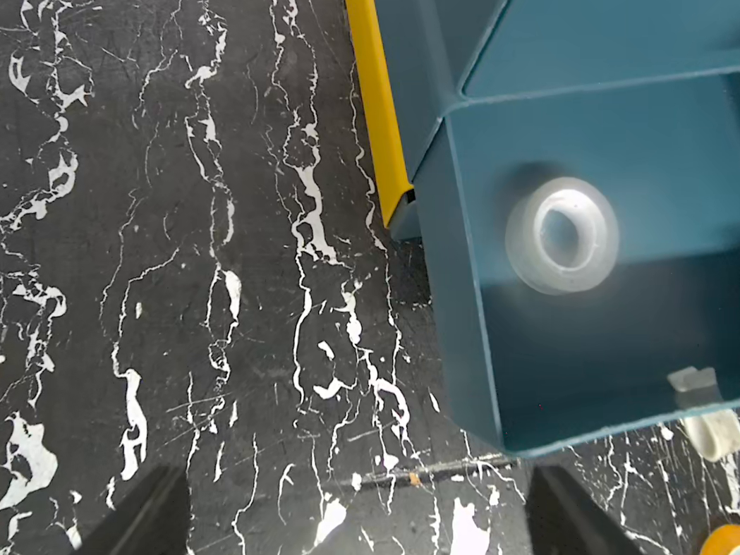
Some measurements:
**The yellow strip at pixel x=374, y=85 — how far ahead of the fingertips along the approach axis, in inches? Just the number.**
8.0

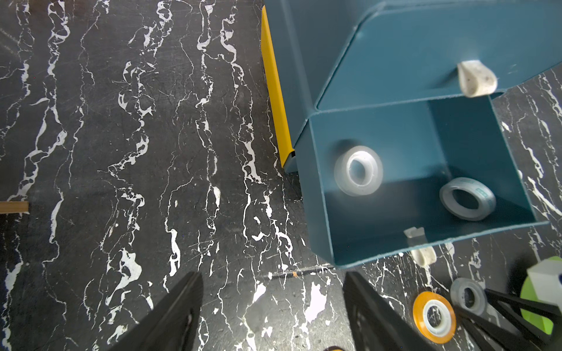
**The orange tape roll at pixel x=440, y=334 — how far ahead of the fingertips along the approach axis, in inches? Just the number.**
3.0

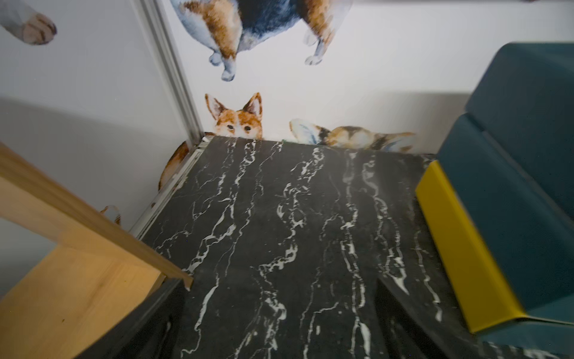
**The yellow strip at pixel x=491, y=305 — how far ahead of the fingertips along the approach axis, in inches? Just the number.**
2.4

